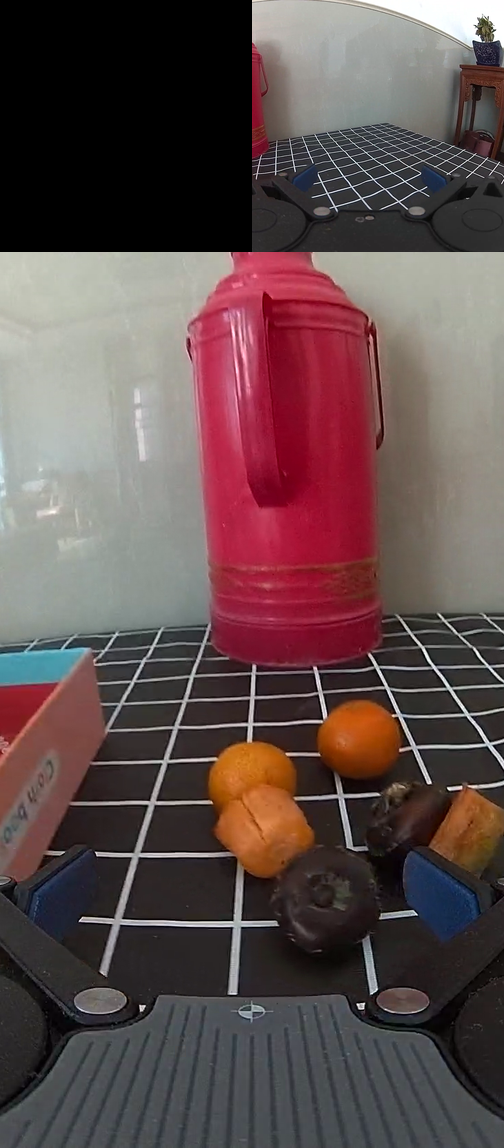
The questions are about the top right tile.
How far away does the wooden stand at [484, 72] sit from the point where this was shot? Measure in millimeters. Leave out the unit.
726
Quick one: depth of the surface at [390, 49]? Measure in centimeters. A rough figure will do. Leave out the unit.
67
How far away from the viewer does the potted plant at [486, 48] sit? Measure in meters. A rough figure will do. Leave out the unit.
0.71
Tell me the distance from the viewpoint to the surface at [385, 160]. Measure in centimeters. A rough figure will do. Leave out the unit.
37
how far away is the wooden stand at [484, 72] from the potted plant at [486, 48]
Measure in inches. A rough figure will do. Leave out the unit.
7
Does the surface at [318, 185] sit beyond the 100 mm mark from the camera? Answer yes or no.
yes
